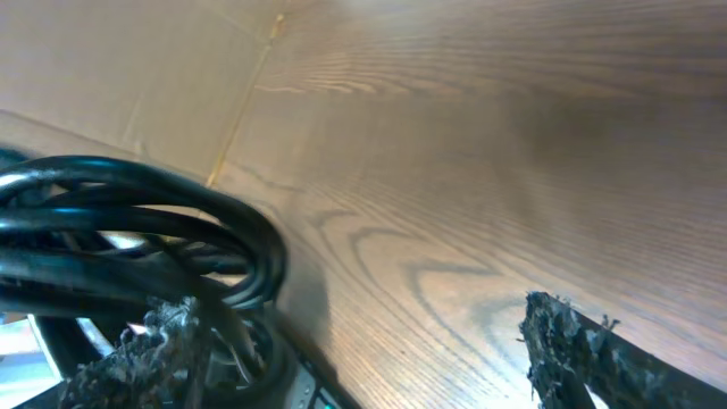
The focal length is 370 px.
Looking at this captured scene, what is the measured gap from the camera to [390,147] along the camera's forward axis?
0.50 metres

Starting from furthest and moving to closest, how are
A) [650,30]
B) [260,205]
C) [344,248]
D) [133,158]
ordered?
1. [133,158]
2. [260,205]
3. [344,248]
4. [650,30]

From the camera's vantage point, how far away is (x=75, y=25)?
725mm

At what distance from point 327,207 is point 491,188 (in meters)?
0.27

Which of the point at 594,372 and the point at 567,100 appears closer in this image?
the point at 594,372

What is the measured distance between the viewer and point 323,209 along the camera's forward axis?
1.880 feet

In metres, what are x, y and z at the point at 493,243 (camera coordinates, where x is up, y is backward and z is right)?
(-0.040, -0.357, 0.129)

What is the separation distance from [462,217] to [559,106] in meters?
0.14

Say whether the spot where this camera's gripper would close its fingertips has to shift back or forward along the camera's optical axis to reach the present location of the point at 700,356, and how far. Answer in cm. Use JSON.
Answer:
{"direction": "forward", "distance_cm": 14.0}

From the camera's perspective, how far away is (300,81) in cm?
76.4

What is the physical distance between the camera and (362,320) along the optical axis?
17.73 inches

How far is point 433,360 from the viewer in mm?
368

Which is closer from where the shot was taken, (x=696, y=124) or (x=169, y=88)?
(x=696, y=124)

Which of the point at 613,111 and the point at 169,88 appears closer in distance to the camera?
the point at 613,111

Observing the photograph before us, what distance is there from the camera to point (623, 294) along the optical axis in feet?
0.89

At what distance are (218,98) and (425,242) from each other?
733 mm

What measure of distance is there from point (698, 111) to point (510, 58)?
0.603ft

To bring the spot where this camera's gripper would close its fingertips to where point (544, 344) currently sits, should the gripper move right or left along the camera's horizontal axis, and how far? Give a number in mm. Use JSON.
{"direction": "right", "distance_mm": 40}

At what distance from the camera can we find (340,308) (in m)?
0.49

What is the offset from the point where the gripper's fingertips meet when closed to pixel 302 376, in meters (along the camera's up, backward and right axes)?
(-0.181, -0.360, -0.071)

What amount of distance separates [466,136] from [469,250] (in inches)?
5.16

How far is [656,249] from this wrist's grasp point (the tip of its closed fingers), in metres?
0.28

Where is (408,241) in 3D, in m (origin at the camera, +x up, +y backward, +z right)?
(-0.046, -0.434, 0.057)

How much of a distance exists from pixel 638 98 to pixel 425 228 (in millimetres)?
229

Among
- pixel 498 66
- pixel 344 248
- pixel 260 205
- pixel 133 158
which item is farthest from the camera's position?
pixel 133 158

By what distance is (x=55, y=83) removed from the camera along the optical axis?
0.73 metres

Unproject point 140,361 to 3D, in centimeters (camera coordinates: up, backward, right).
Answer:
(-2.8, -6.4, -3.8)
